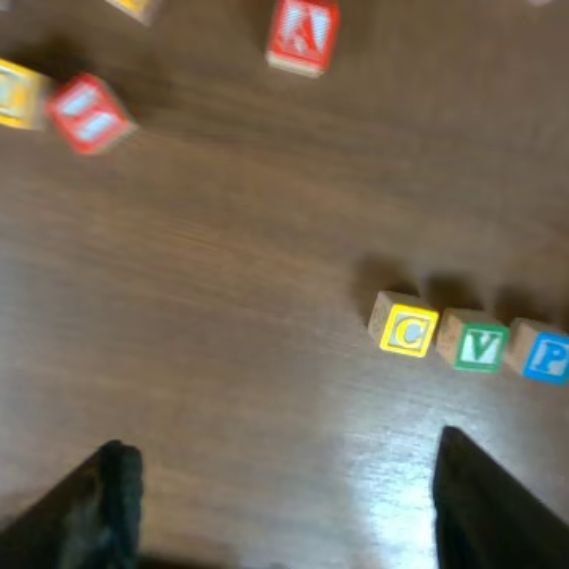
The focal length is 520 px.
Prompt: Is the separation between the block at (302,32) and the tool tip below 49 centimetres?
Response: Yes.

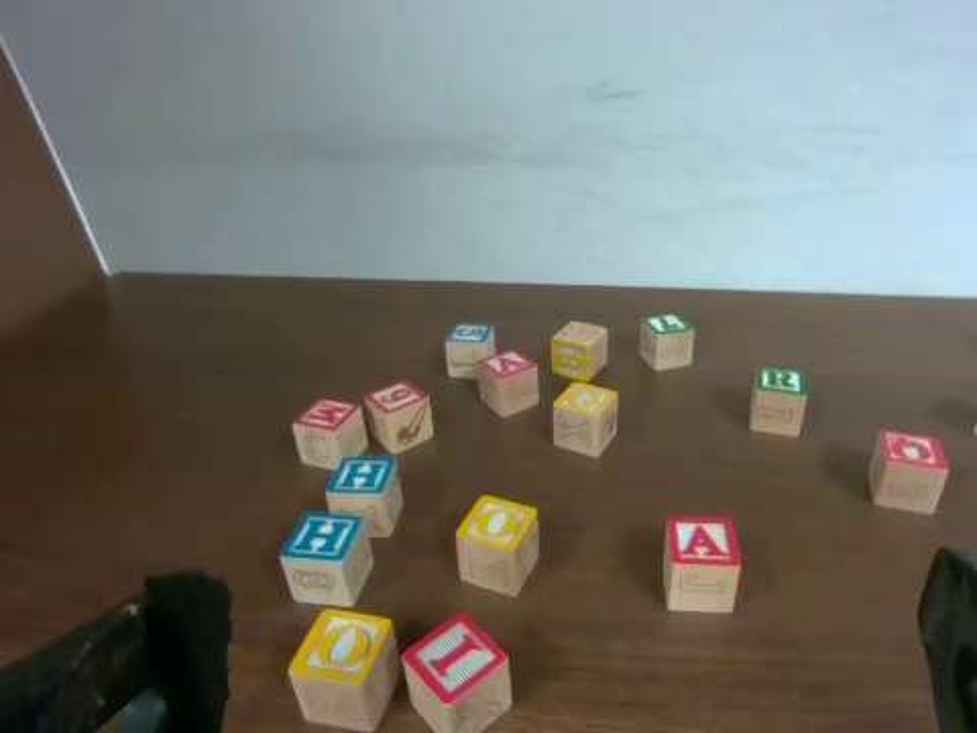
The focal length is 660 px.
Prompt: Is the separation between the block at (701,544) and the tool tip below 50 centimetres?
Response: Yes.

